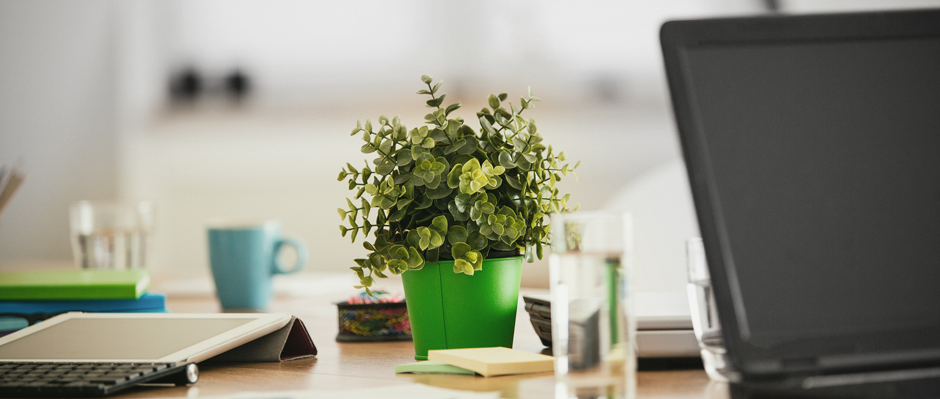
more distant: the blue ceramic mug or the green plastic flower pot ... The blue ceramic mug
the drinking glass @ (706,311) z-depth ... 86 centimetres
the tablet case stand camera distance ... 97 centimetres
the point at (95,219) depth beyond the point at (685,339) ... 55 centimetres
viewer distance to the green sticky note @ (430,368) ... 90 centimetres
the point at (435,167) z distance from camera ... 94 centimetres
